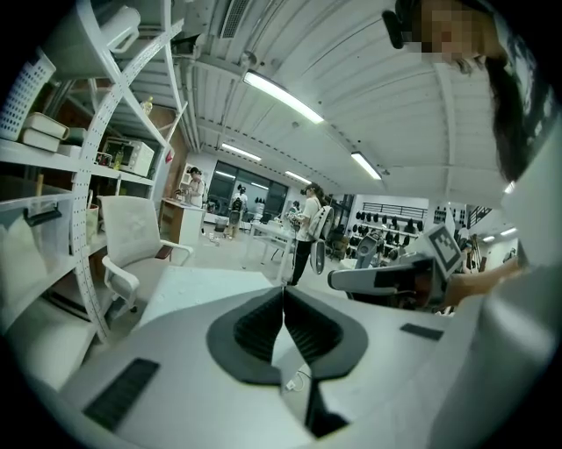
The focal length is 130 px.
### how far between point <258, 203> and the cloth at <198, 285>
4.31 m

### how far between point <308, 128> and point <188, 227>
3.09 m

### how far between point <270, 185> and point <261, 257>
2.83 m

### how far between point <226, 272> and point <206, 160>
4.78 m

### When you look at this picture and think about how far things are from the camera, which would you say is nearer, point <226, 272> or the cloth at <198, 285>?
the cloth at <198, 285>

### Order point <270, 185> and point <308, 128> by distance to the camera: which is closest?
point <308, 128>

### In this picture, how far from the camera is point <261, 257>?
2.82 m

### depth of point <258, 203>
4.63 m

